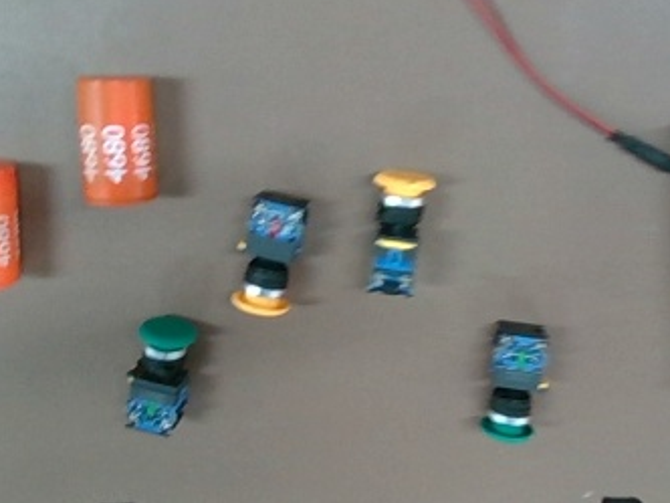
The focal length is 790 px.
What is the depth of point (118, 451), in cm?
58.0
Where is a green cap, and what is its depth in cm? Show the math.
Pixel: (168, 334)
Endpoints: (140, 333), (196, 333)
Span in pixels = 196 - 140 = 56 px
Physical span ≈ 3.7 cm
Depth = focal length * physical span / span in pixels = 790 * 3.7 / 56 = 52.2 cm
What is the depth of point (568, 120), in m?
0.515
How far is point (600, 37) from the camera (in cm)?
50.1
